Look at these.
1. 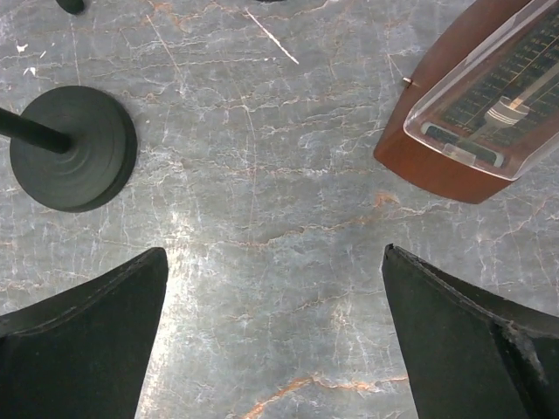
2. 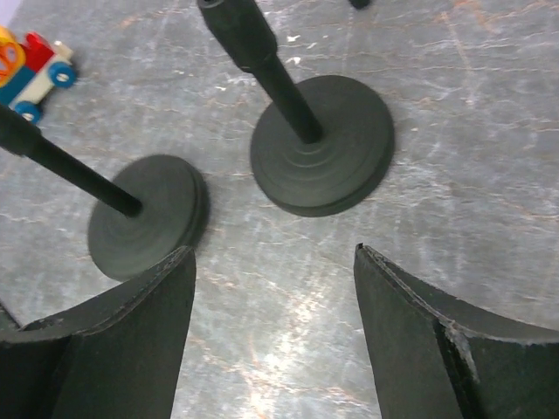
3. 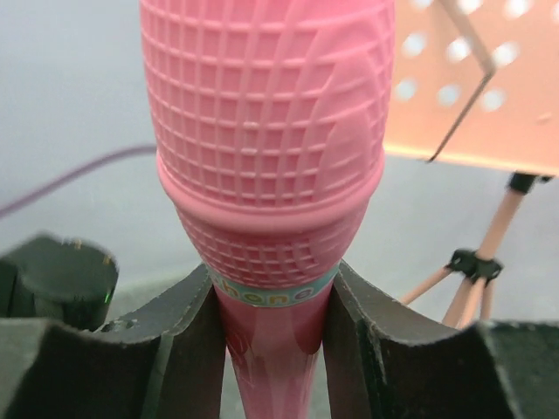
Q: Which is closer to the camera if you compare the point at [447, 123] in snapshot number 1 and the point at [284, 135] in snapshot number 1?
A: The point at [447, 123] in snapshot number 1.
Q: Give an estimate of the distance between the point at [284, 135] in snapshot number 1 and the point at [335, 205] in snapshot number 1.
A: 72 millimeters.
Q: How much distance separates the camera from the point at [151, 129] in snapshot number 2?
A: 366 millimeters.
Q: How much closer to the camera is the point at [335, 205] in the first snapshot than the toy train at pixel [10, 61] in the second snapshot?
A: 100 millimeters.
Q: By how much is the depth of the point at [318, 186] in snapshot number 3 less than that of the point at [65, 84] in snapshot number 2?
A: 378 millimeters.
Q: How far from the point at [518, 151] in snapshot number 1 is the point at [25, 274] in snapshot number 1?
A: 384 millimeters.
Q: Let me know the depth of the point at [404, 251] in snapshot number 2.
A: 238 millimeters.
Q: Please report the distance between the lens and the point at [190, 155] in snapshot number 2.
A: 336 millimeters.
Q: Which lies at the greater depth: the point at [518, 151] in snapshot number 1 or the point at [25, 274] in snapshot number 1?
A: The point at [25, 274] in snapshot number 1.
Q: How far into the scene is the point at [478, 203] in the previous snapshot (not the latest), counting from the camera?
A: 229 millimeters.
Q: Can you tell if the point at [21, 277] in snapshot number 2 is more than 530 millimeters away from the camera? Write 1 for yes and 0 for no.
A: 0
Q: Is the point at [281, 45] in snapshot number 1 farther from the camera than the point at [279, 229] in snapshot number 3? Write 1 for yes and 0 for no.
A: 1
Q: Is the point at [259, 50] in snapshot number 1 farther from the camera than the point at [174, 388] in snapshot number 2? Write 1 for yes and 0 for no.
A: 1
